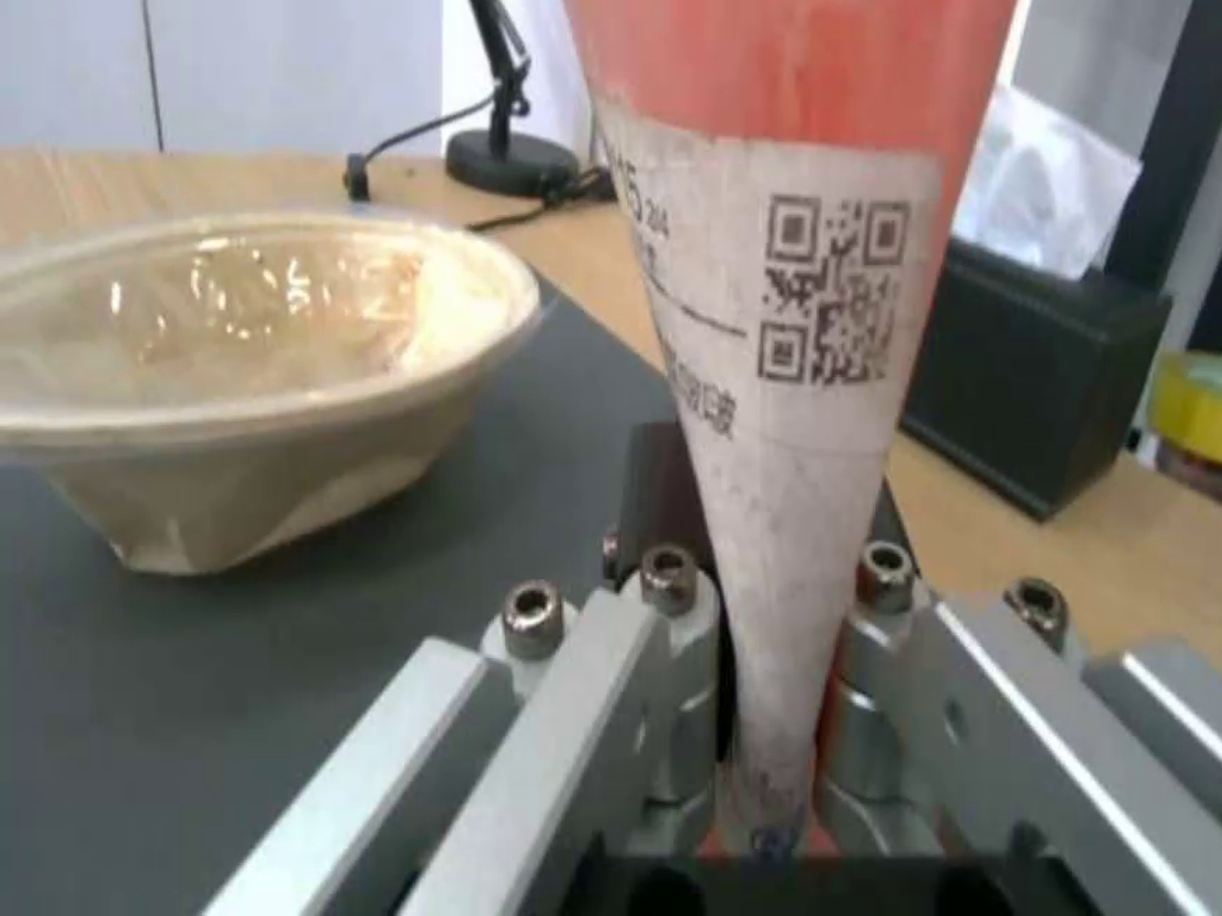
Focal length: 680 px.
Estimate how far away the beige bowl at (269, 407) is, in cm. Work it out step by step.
Real size ≈ 13.2 cm
Opposite edges: (269, 213), (269, 546)
Apparent size = 546 − 213 = 333 px
Depth = focal length × real size / apparent size = 680 × 13.2 / 333 = 27.0 cm
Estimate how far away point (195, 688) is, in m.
0.193
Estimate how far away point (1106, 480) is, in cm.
39.8
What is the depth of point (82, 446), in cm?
18.0
